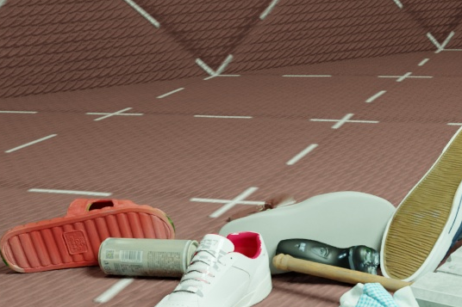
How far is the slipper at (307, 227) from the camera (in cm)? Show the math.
Edge pixels: (219, 230), (379, 260)
Real size across the line of sight ≈ 23.4 cm
Size in pixels = sqrt((379 - 219)^2 + (260 - 230)^2) = 163 px
Focal length ≈ 790 px
Distance from the camera = focal length * real size / size in pixels = 790 * 23.4 / 163 = 113.4 cm
